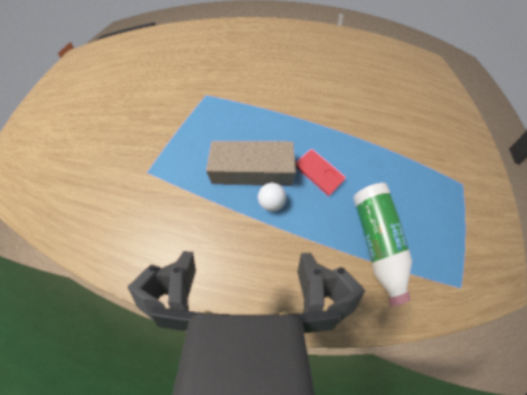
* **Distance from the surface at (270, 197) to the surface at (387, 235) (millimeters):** 165
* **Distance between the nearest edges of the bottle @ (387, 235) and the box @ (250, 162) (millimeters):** 93
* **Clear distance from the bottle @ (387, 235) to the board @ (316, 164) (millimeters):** 33
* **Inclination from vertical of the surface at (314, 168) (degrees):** 89
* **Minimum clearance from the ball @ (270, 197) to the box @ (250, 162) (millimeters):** 9
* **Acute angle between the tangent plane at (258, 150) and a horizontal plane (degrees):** 0
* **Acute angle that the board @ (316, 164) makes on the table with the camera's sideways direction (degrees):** 48
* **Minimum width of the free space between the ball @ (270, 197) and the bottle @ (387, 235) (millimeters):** 101
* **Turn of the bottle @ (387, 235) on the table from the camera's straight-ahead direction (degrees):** 9
